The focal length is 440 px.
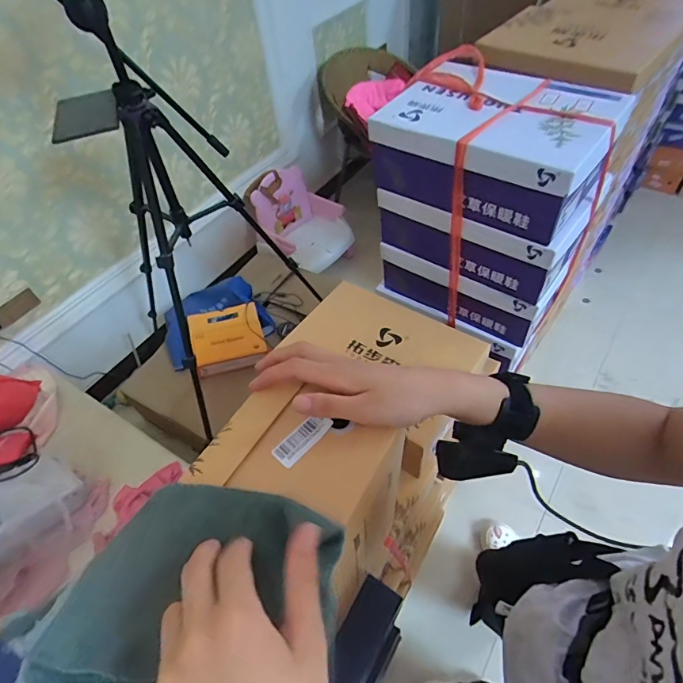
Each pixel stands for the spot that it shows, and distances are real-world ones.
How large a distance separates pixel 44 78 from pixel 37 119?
109 mm

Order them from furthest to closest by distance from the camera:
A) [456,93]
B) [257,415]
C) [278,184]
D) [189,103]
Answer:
1. [278,184]
2. [189,103]
3. [456,93]
4. [257,415]

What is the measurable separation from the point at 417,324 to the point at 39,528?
2.968ft

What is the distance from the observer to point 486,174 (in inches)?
24.97

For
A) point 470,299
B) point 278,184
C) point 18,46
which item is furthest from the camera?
point 278,184

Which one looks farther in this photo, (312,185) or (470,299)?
(312,185)

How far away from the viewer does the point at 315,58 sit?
195.3cm

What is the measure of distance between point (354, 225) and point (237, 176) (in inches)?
24.23

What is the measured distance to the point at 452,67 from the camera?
76.8 centimetres

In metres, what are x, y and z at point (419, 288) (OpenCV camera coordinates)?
(0.161, -0.110, 0.913)

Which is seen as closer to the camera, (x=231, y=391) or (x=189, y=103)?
(x=231, y=391)

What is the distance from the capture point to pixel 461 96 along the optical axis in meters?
0.708

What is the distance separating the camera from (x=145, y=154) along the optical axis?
36.60 inches

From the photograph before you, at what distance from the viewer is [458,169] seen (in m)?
0.656

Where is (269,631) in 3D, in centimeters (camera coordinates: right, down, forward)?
(-3.2, 13.1, 20.0)

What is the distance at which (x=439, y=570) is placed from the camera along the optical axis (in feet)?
4.402

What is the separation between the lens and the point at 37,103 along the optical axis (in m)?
1.209

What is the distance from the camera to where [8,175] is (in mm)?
1223

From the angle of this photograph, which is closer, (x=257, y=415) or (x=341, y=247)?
(x=257, y=415)

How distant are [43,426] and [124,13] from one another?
118.7 cm

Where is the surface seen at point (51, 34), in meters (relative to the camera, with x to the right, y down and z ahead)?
(-0.755, -0.800, 1.152)

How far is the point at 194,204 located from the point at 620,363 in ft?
5.838

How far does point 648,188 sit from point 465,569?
6.759 feet
